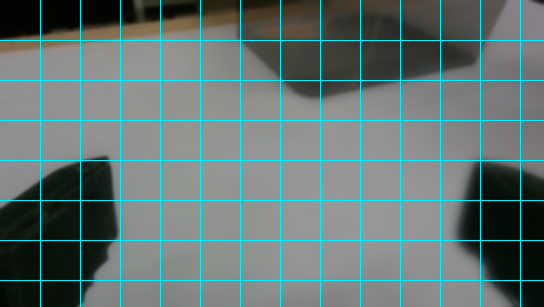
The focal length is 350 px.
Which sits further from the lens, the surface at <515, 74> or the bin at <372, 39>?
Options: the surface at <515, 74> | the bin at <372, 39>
the surface at <515, 74>
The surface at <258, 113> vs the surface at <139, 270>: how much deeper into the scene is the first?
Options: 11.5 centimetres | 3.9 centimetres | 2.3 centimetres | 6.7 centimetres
11.5 centimetres
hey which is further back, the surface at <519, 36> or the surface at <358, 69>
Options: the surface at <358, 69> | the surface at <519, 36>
the surface at <519, 36>
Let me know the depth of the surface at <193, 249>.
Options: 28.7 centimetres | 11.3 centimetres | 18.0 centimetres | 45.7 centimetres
18.0 centimetres
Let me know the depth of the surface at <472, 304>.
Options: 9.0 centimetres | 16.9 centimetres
16.9 centimetres
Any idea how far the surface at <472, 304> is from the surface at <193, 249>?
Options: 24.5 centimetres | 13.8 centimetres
13.8 centimetres
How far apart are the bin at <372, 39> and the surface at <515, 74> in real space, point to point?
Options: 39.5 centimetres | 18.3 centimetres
18.3 centimetres
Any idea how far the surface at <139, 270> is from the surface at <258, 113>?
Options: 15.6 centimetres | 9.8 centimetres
15.6 centimetres
